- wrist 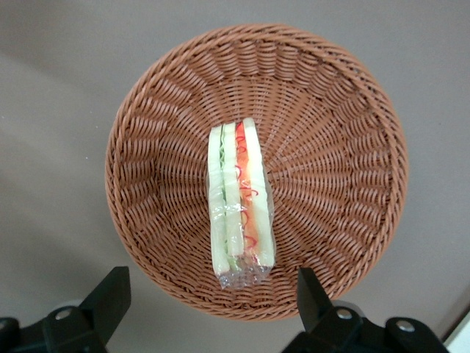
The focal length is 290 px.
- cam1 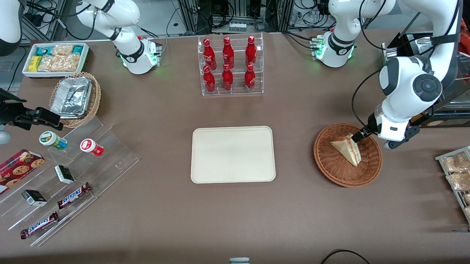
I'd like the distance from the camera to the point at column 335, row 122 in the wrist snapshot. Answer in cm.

30.3 cm

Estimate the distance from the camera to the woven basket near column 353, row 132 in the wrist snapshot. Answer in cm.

29.4 cm

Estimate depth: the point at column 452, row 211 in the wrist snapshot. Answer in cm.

33.2 cm

